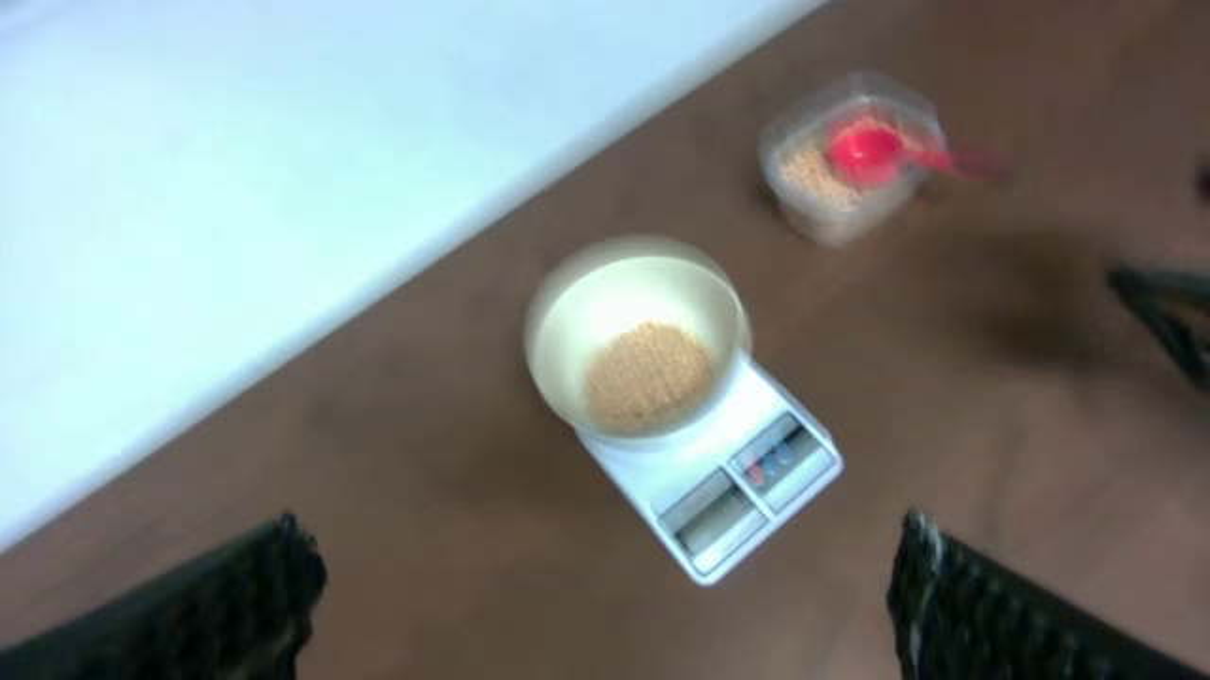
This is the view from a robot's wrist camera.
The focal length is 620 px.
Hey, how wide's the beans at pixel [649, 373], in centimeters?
That'd be about 11.5cm.
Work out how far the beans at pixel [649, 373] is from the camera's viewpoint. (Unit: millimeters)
I'd say 524mm.
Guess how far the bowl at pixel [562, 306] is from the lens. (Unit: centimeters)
Approximately 51.3cm.
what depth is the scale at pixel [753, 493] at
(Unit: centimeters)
Roughly 48.2cm from the viewpoint.
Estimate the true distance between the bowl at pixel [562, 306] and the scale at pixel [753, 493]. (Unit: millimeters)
Just about 215mm.
